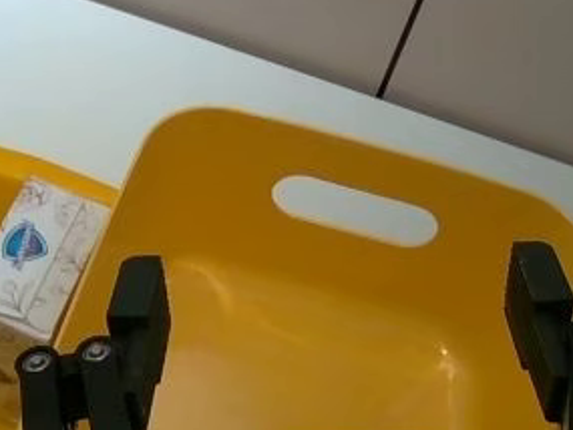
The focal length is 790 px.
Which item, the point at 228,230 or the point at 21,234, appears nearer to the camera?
the point at 21,234

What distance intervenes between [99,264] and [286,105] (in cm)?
23.6

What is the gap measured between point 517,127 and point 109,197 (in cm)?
28.2

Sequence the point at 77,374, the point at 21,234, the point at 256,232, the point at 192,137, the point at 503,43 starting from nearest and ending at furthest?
the point at 77,374 → the point at 21,234 → the point at 192,137 → the point at 256,232 → the point at 503,43

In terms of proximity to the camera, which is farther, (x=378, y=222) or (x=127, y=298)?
(x=378, y=222)

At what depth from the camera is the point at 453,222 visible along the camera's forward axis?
0.36m

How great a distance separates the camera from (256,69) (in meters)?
0.51

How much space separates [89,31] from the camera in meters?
0.50

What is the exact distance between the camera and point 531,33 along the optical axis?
44.7 centimetres

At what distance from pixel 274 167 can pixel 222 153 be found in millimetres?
24

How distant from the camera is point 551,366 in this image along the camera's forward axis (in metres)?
0.15

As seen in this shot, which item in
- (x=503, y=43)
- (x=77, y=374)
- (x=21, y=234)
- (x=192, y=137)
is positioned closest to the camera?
(x=77, y=374)

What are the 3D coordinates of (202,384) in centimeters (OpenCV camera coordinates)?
(-4.0, 8.1, 38.2)

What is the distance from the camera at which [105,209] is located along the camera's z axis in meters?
0.31

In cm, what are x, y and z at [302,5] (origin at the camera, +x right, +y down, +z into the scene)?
(1.0, -12.9, 48.0)

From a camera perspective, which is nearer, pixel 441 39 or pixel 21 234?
pixel 21 234

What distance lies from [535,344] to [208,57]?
0.38m

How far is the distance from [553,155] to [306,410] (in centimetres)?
24.8

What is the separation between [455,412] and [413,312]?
55mm

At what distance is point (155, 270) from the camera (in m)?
0.18

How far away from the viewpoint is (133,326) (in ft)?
0.55

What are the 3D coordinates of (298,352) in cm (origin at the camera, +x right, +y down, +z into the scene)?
(0.6, 7.0, 40.3)

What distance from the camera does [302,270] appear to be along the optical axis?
16.03 inches
